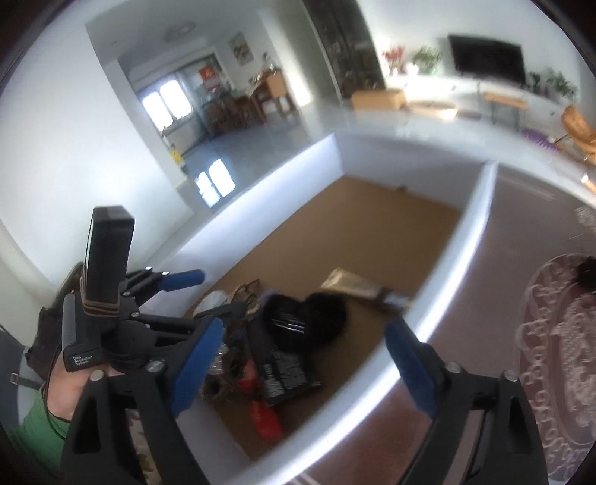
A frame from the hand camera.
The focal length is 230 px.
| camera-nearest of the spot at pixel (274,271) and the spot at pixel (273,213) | The spot at pixel (274,271) |
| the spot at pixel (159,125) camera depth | 3.5 m |
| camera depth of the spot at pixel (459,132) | 1.4 m |
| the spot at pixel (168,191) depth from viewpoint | 1.7 m |
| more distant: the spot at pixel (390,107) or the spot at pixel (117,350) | The spot at pixel (390,107) |
